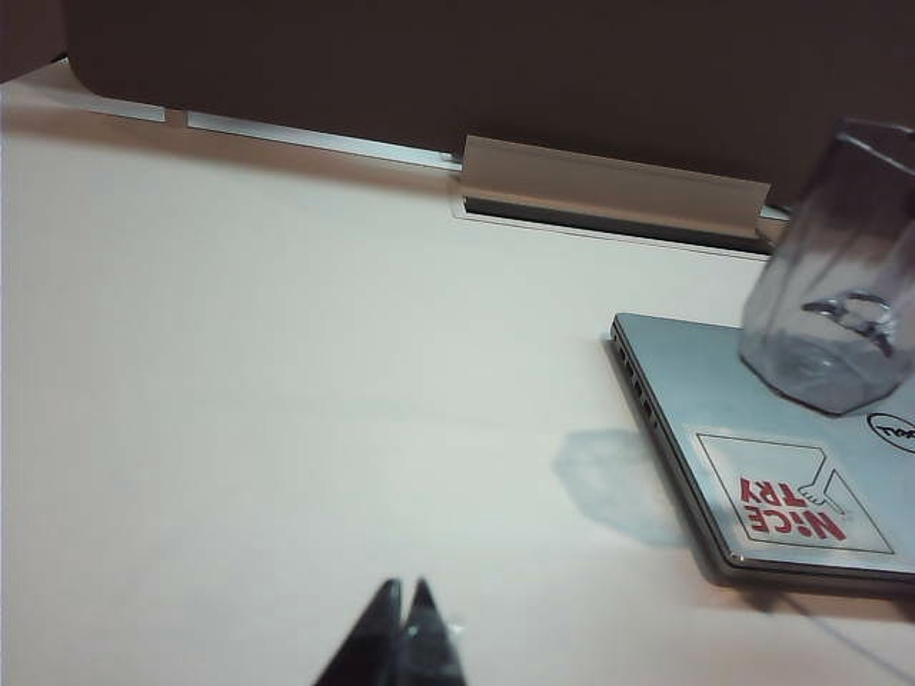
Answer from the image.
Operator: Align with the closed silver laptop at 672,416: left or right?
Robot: right
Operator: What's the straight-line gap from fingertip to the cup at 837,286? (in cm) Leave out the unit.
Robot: 22.0
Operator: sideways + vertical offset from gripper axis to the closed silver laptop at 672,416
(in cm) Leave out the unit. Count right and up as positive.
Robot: (12.4, -14.0)
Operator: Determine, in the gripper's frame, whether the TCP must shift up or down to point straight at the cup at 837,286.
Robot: down
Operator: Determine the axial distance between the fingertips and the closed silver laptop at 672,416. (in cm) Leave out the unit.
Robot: 24.6
